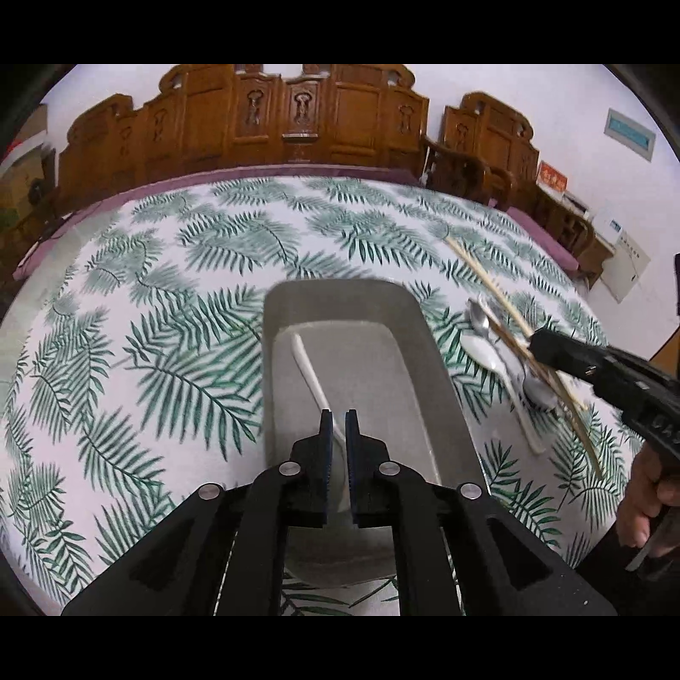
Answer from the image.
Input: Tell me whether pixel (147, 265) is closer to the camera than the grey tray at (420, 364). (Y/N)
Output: N
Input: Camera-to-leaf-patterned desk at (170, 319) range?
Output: 233 mm
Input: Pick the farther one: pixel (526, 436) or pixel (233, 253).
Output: Pixel (233, 253)
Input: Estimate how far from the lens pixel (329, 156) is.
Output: 947 mm
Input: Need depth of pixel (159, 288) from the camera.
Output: 256 mm
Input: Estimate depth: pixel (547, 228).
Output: 1025 mm
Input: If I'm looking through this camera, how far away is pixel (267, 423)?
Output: 183 mm
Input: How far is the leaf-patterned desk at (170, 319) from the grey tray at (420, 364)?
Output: 250 mm
